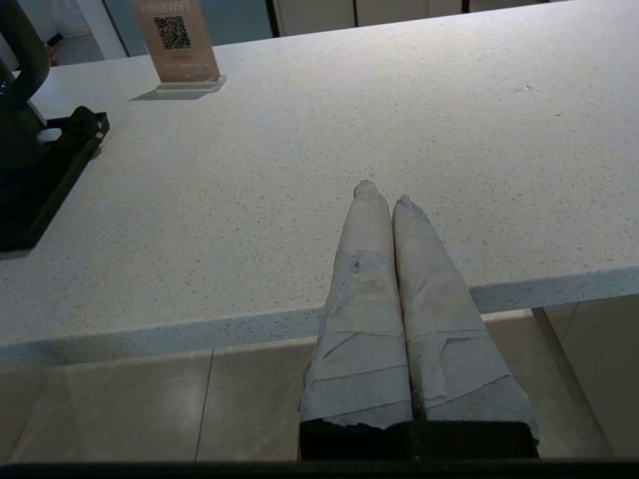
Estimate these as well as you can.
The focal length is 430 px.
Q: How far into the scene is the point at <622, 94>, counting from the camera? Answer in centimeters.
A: That's 45.3 cm.
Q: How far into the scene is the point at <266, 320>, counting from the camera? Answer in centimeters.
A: The depth is 31.2 cm.
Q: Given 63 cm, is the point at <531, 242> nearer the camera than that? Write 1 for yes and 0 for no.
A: 1
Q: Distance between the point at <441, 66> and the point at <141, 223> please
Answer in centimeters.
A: It's about 42.1 cm.
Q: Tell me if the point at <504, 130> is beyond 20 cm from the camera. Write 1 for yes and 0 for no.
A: 1
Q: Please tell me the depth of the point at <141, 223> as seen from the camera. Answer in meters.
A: Its depth is about 0.392 m.
